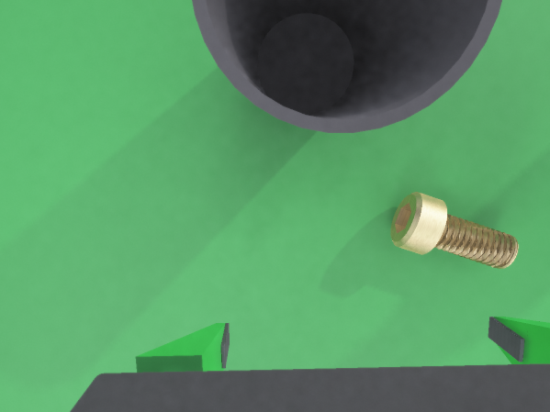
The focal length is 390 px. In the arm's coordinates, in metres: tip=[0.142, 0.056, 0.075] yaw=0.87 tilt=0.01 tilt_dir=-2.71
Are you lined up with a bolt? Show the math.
Bolt: pixel (448, 233)
Spot straight below the gripper: (337, 291)
Gap right in the image ≈ 0.042 m
Gap up in the image ≈ 0.030 m
Image right, in the arm's axes = (cos(yaw), sin(yaw)) = (cos(0.87), sin(0.87)) = (0.645, 0.764)
Image up, in the arm's axes = (-sin(yaw), cos(yaw)) = (-0.764, 0.645)
Move = gap right × image right + gap up × image up = 0.042 × (0.645, 0.764) + 0.030 × (-0.764, 0.645) = (0.004, 0.051) m
Target = tip + move = (0.142, 0.056) + (0.004, 0.051) = (0.146, 0.107) m
Length of the move = √(0.004² + 0.051²) = 0.051 m
Lined up (within 0.02 m)? 0.051 ≥ 0.02, so no
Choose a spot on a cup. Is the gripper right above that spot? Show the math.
Cup: pixel (344, 55)
Spot straight below the gripper: (337, 291)
Gap right in the image ≈ 0.003 m
Gap up in the image ≈ 0.106 m
Image right, in the arm's axes = (cos(yaw), sin(yaw)) = (cos(0.87), sin(0.87)) = (0.645, 0.764)
Image up, in the arm's axes = (-sin(yaw), cos(yaw)) = (-0.764, 0.645)
Move = gap right × image right + gap up × image up = 0.003 × (0.645, 0.764) + 0.106 × (-0.764, 0.645) = (-0.079, 0.071) m
Target = tip + move = (0.142, 0.056) + (-0.079, 0.071) = (0.063, 0.127) m
Length of the move = √((-0.079)² + 0.071²) = 0.106 m
Lined up (within 0.02 m)? 0.106 ≥ 0.02, so no
